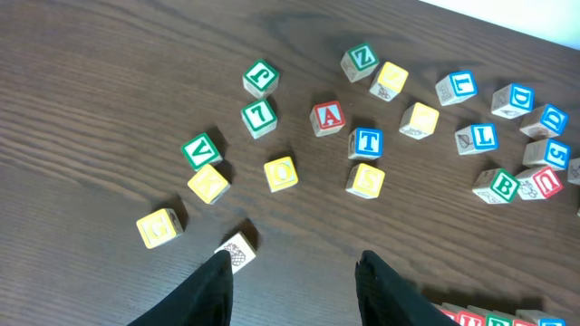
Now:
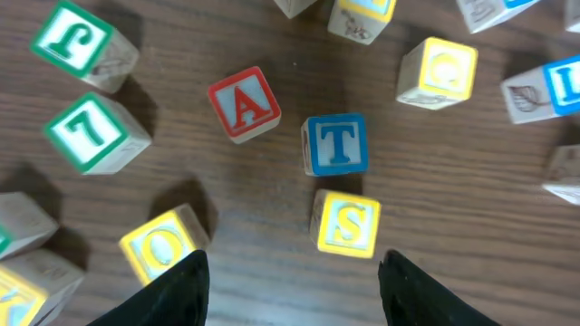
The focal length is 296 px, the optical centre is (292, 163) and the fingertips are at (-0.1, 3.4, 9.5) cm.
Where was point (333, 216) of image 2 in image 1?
[362, 174]
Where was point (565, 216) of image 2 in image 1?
[483, 209]
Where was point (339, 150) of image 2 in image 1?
[369, 144]
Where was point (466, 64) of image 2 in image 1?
[433, 117]
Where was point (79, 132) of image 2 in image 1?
[255, 114]
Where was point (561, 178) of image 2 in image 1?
[480, 185]
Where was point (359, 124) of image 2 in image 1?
[379, 134]
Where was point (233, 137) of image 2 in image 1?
[322, 129]
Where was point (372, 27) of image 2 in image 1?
[391, 93]
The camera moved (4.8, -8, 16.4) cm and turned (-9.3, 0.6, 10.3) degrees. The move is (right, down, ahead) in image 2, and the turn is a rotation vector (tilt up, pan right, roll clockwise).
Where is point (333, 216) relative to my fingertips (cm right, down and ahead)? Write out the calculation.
In image 1: (362, 174)
Lens distortion: small
With the camera's turn undone = (362, 174) rotated by (9.3, -0.6, -10.3) degrees = (356, 113)
Disparity in y = 113 - 216 = -103 px
Pixels from centre = 113 - 163 = -50 px
Depth = (focal length * move down - pixels from centre * move ahead) / disparity = (296 * (-8) - (-50) * 16.4) / (-103) = (-2368 - (-820)) / (-103) = -1548 / (-103) = 15.0 cm
Right of the camera = (x - centre x) * depth / focal length = (333 - 292) * 15.0 / 296 = 2.1 cm
Down from the camera = (y - centre y) * depth / focal length = (216 - 163) * 15.0 / 296 = 2.7 cm
Offset = (right, down, depth) - fingertips = (2.1, 2.7, 15.0) - (-0.1, 3.4, 9.5) = (2.2, -0.7, 5.5) cm
If I closed now, would that point be between the fingertips? no
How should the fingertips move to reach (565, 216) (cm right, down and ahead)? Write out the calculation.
In image 1: (483, 209)
Lens distortion: small
With the camera's turn undone = (483, 209) rotated by (9.3, -0.6, -10.3) degrees = (479, 127)
Disparity in y = 127 - 216 = -89 px
Pixels from centre = 127 - 163 = -36 px
Depth = (focal length * move down - pixels from centre * move ahead) / disparity = (296 * (-8) - (-36) * 16.4) / (-89) = (-2368 - (-590.4)) / (-89) = -1777.6 / (-89) = 20.0 cm
Right of the camera: about 18.7 cm
Down from the camera: about 3.7 cm
Offset = (right, down, depth) - fingertips = (18.7, 3.7, 20.0) - (-0.1, 3.4, 9.5) = (18.8, 0.3, 10.5) cm
If I closed now, would that point be between the fingertips? no
